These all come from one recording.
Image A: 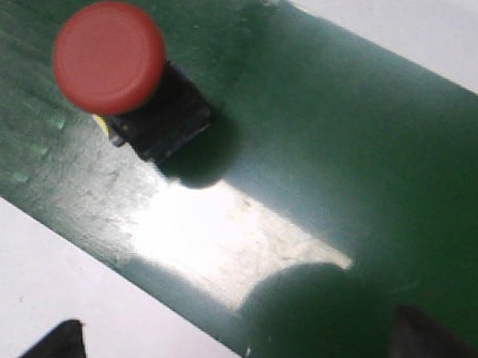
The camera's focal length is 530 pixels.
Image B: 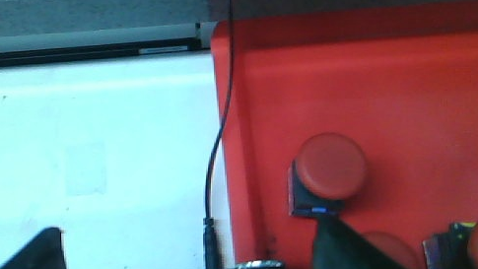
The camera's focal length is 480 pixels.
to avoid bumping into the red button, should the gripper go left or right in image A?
right

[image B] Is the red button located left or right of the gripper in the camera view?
right

